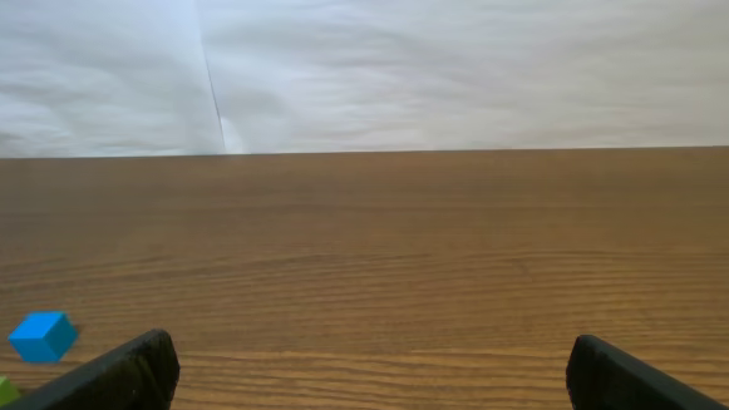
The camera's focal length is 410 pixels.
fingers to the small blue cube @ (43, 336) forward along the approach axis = 0.149 m.
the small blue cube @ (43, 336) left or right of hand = Left.
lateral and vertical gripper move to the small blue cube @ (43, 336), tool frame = Left: 0.243 m / down: 0.137 m.
